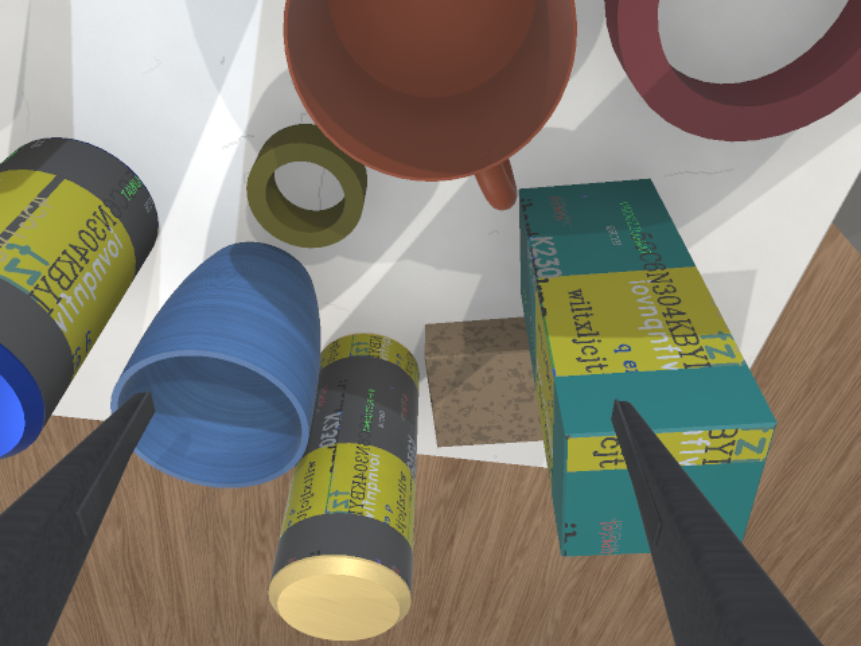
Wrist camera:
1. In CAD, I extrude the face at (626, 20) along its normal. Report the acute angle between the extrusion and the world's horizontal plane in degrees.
90
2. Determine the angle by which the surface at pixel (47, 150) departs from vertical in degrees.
0
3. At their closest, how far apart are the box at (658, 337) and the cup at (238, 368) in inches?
3.4
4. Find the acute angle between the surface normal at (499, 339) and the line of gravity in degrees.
90
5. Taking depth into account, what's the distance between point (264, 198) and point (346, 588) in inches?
6.0
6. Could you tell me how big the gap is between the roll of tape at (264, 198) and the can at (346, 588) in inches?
2.3
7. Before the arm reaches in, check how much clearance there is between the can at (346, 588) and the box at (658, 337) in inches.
2.5
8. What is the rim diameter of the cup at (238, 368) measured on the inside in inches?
2.7
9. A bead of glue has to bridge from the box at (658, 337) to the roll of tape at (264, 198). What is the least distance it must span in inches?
2.5
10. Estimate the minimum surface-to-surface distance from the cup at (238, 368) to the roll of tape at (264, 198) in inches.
0.4
